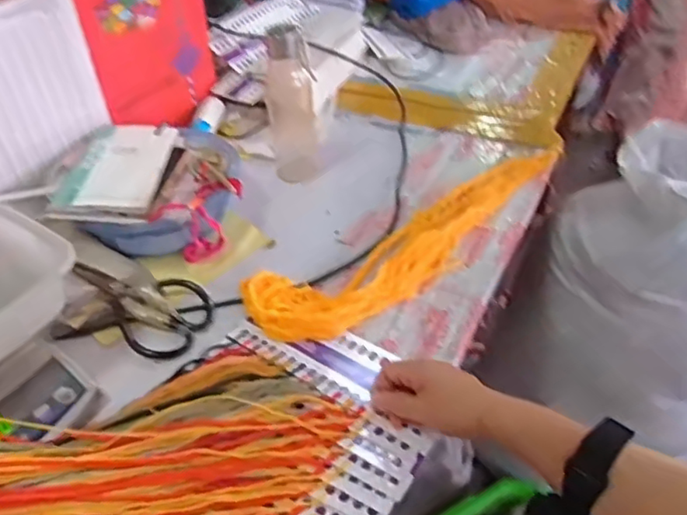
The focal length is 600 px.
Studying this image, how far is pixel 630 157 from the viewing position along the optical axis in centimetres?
81.4

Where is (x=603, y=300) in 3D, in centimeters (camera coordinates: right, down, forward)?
(35.1, 5.7, 90.4)

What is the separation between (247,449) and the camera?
0.568 meters

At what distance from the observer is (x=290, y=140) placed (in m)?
0.892

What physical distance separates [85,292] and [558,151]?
0.701 meters

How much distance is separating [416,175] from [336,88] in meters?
0.305

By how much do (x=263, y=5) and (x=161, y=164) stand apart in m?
0.544

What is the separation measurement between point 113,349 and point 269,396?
0.210m

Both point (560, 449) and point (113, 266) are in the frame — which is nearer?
point (560, 449)

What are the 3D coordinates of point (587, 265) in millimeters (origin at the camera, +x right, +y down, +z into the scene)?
(328, 8, 894)

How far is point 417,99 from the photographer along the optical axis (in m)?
1.111

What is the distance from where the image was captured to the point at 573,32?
1237 millimetres

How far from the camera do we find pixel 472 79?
104.8cm

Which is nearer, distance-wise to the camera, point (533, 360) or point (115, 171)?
point (115, 171)

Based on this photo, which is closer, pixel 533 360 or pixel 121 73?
pixel 121 73

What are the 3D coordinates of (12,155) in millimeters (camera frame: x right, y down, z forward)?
(-459, -140, 765)

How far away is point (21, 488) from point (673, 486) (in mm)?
512

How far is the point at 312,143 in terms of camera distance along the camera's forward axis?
887mm

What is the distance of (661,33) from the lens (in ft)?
4.904

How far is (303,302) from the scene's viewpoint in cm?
71.6

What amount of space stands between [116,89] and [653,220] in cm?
76.4

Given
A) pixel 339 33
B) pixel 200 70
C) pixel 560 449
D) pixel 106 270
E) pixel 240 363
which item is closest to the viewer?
pixel 560 449

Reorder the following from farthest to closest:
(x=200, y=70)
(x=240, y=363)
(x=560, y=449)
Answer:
1. (x=200, y=70)
2. (x=240, y=363)
3. (x=560, y=449)
